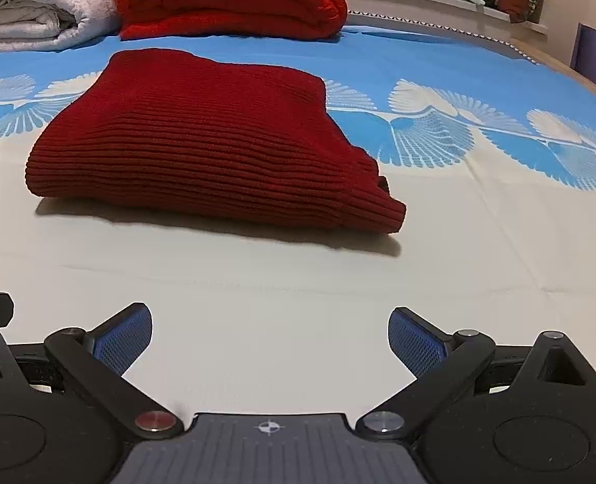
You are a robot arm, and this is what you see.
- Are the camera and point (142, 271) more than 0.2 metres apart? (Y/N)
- Y.
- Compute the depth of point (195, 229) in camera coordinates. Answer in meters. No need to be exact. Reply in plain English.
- Estimated at 0.30 metres.
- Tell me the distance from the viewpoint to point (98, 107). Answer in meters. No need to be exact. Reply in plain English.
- Looks like 0.30 metres.
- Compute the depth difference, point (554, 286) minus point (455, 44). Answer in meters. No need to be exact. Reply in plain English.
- My estimate is -0.74 metres.
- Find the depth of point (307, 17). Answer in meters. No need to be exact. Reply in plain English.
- Around 0.81 metres.
